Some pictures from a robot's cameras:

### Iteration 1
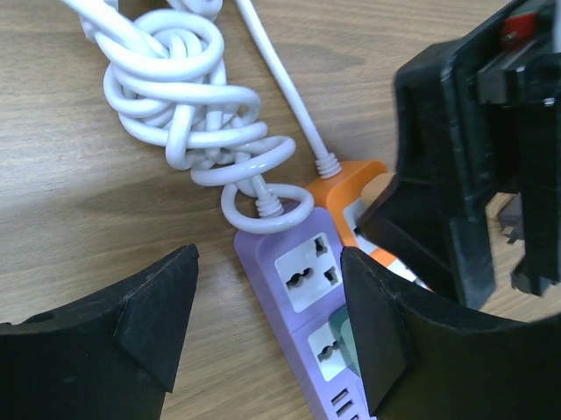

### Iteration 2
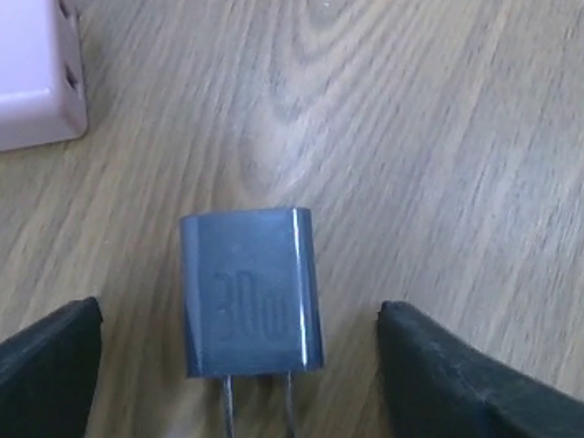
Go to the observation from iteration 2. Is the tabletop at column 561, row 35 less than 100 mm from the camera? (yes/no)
No.
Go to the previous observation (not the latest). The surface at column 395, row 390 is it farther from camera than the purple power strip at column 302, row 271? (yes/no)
No.
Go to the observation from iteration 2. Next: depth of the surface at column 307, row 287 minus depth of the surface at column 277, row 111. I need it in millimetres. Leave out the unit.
-35
